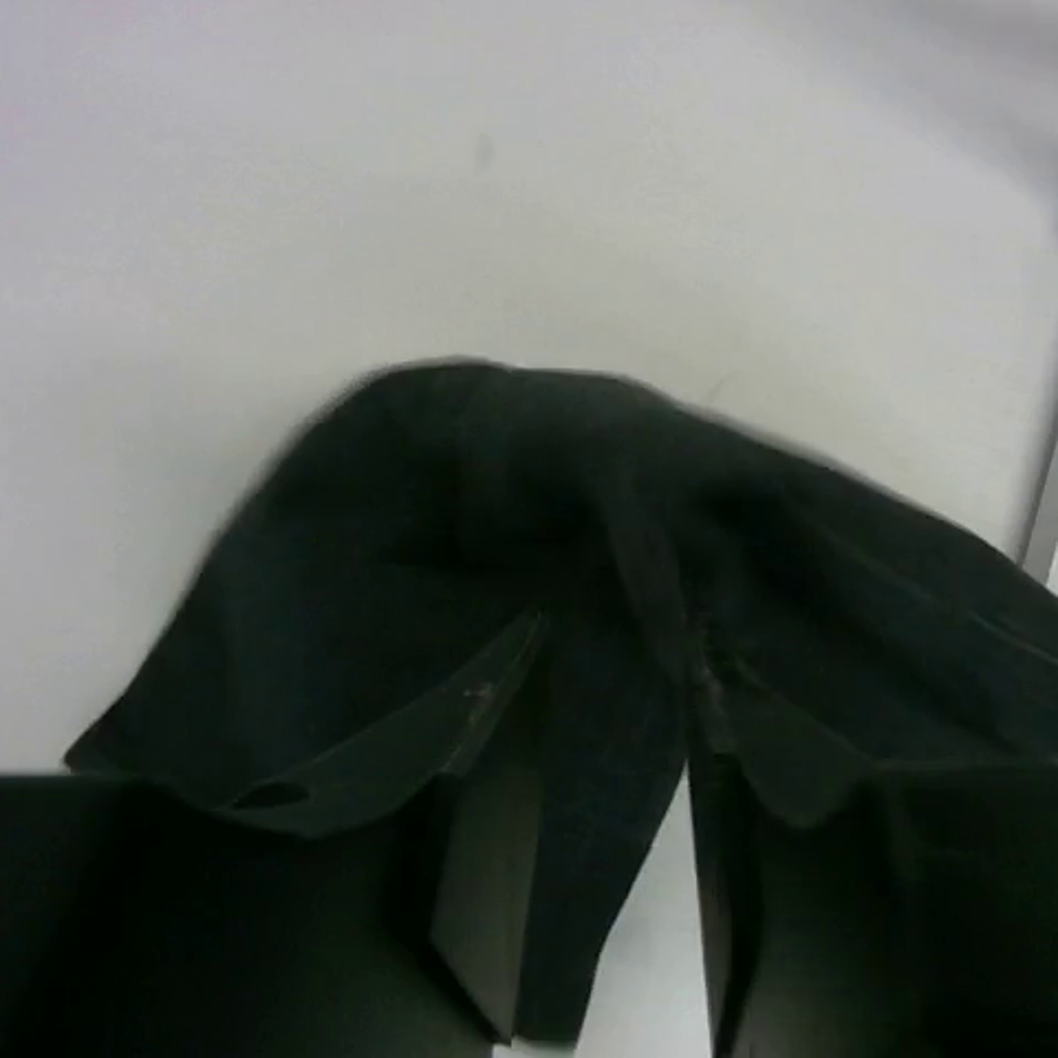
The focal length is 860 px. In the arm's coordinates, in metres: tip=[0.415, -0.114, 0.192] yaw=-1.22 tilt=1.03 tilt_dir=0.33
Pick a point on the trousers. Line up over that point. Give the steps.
Trousers: at (512, 530)
Where the gripper would land: (609, 638)
Error right in the image ≈ -0.035 m
Error up in the image ≈ 0.039 m
Image right, in the arm's axes = (cos(yaw), sin(yaw)) = (cos(-1.22), sin(-1.22)) = (0.344, -0.939)
Image up, in the arm's axes = (-sin(yaw), cos(yaw)) = (0.939, 0.344)
Move = error right * image right + error up * image up = -0.035 * (0.344, -0.939) + 0.039 * (0.939, 0.344) = (0.025, 0.046) m
New position = tip + move = (0.415, -0.114) + (0.025, 0.046) = (0.440, -0.068) m
Distance to move = sqrt(0.025^2 + 0.046^2) = 0.052 m
Lined up to begin with (within 0.02 m)? 0.052 >= 0.02, so no
